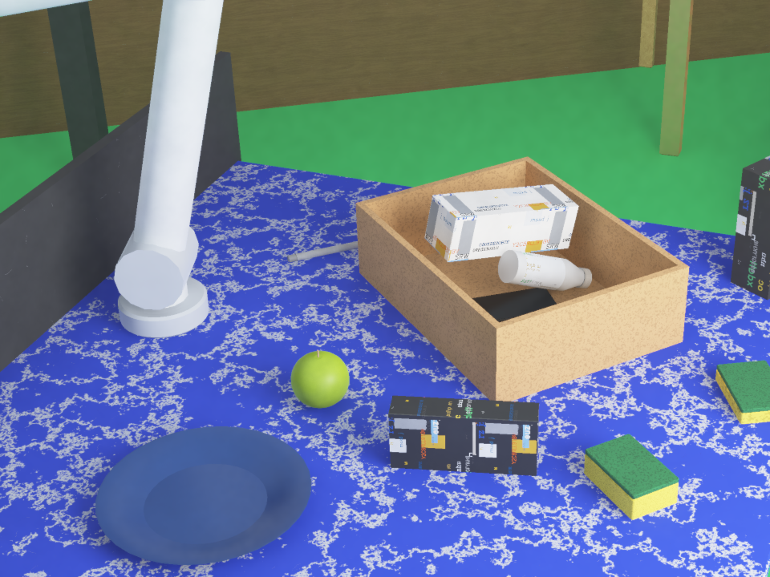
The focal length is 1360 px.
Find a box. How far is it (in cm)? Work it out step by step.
Position in the image: (500, 222)
Opposite edges: (426, 229), (575, 216)
Size in pixels = √((575 - 426)² + (229 - 216)²) = 150 px
True size ≈ 22.0 cm
Depth = focal length · true size / size in pixels = 1360 · 22.0 / 150 = 199.5 cm
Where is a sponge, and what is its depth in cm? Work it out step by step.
Position in the image: (630, 476)
Opposite edges: (599, 444), (663, 507)
Size in pixels = √((663 - 599)² + (507 - 444)²) = 90 px
True size ≈ 10.7 cm
Depth = focal length · true size / size in pixels = 1360 · 10.7 / 90 = 161.7 cm
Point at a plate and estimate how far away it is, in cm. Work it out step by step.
Position in the image: (203, 495)
Opposite edges: (96, 509), (310, 481)
Size in pixels = √((310 - 96)² + (509 - 481)²) = 216 px
True size ≈ 25.2 cm
Depth = focal length · true size / size in pixels = 1360 · 25.2 / 216 = 158.7 cm
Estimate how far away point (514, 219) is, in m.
1.919
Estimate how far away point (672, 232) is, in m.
2.148
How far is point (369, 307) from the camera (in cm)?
199.0
